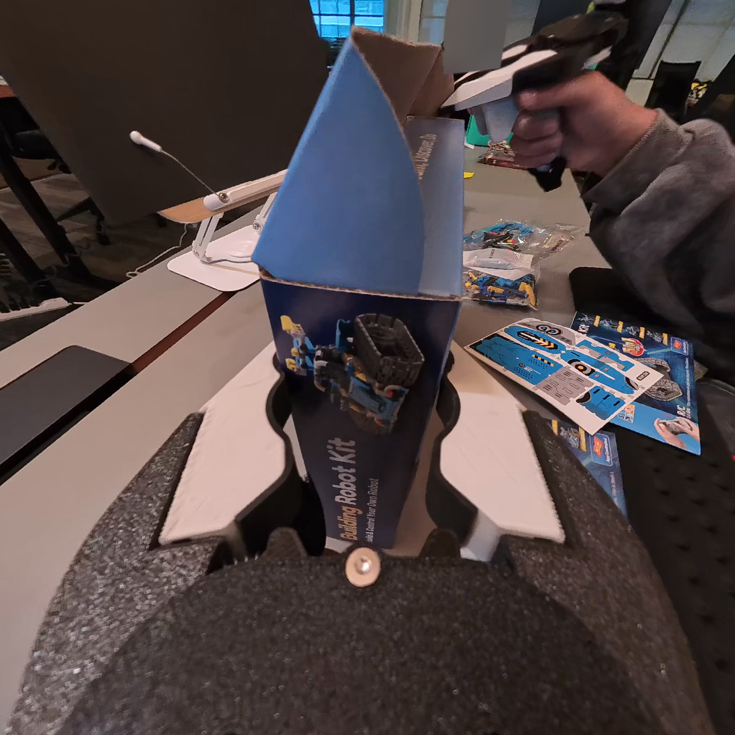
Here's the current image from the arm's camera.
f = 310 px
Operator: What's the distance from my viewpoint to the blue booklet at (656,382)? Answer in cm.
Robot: Depth: 33.1 centimetres.
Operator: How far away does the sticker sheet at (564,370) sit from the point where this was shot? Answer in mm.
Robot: Its depth is about 351 millimetres.
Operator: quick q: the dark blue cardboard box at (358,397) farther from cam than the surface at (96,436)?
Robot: No.
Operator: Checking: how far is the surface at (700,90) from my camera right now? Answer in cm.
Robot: 370.8 centimetres.
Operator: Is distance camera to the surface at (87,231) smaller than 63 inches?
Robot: No.
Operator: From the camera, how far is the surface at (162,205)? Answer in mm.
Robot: 338 millimetres from the camera.
